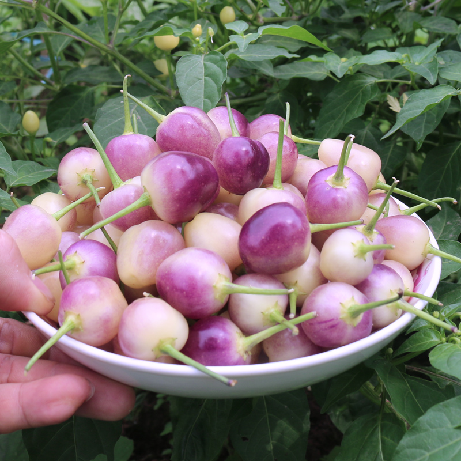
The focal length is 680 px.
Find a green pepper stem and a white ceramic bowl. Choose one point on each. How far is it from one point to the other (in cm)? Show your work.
Green pepper stem: pixel (194, 363), depth ≈ 22.8 cm
White ceramic bowl: pixel (246, 374), depth ≈ 23.1 cm
Gap in the image plane ≈ 1.8 cm
Depth gap = 23.1 - 22.8 = 0.3 cm
Total distance = √(gap in the image plane² + depth gap²) = √(1.8² + 0.3²) = 1.8 cm
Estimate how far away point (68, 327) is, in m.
0.241
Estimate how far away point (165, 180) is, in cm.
26.0
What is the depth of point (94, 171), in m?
0.300
